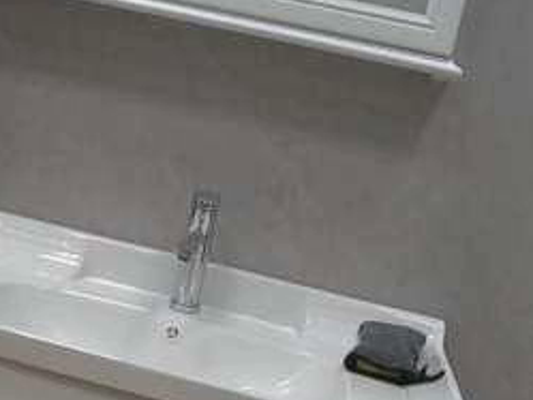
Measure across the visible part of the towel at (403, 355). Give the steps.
Physical size: about 12.8 cm
Endpoints: (355, 341), (444, 367)
Apparent size = sqrt((444 - 355)^2 + (367 - 341)^2) = 93 px
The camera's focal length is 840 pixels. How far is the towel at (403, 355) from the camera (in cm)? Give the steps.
Distance from the camera = focal length * physical size / apparent size = 840 * 12.8 / 93 = 115.6 cm
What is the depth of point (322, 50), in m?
1.200
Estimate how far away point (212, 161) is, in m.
1.358
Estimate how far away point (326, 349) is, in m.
1.282
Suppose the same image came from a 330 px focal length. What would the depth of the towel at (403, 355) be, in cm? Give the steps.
Distance from the camera = focal length * physical size / apparent size = 330 * 12.8 / 93 = 45.4 cm
